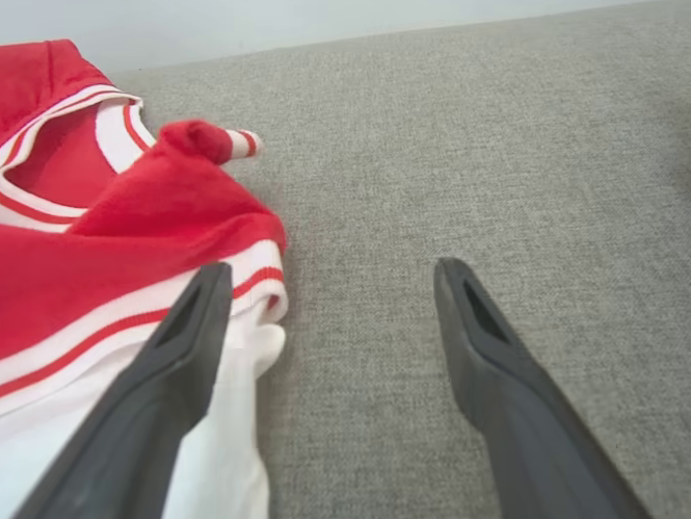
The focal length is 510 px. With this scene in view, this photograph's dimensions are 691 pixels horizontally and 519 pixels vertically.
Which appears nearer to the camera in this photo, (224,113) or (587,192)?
(587,192)

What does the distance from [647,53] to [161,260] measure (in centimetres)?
22.8

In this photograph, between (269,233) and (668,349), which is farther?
(269,233)

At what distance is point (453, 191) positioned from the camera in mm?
171

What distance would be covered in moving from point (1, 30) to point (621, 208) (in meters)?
0.537

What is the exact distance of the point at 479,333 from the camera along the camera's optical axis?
0.089m

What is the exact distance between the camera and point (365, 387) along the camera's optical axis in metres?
0.125

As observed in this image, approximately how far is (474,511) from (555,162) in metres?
0.121

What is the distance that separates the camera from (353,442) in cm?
11.6

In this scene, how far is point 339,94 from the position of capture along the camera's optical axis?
0.238 meters

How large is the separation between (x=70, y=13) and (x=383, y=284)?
456 mm

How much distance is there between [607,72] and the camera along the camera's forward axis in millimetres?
219

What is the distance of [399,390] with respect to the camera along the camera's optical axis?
123 mm

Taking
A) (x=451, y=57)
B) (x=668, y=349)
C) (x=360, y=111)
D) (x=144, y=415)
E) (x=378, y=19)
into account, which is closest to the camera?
(x=144, y=415)

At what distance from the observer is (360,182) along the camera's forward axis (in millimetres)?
183

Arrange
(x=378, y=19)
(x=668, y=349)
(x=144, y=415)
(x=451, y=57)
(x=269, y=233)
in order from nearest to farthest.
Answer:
(x=144, y=415)
(x=668, y=349)
(x=269, y=233)
(x=451, y=57)
(x=378, y=19)

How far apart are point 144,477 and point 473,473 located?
6.8cm

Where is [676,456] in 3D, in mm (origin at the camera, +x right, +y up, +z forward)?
(70, -41, 105)

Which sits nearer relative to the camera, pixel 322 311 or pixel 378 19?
pixel 322 311

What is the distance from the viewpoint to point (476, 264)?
147 millimetres

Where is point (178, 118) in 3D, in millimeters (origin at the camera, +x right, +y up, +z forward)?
(-79, 67, 246)

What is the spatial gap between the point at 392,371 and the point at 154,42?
17.49 inches

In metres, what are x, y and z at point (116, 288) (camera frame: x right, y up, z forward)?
(-0.065, -0.008, 0.146)
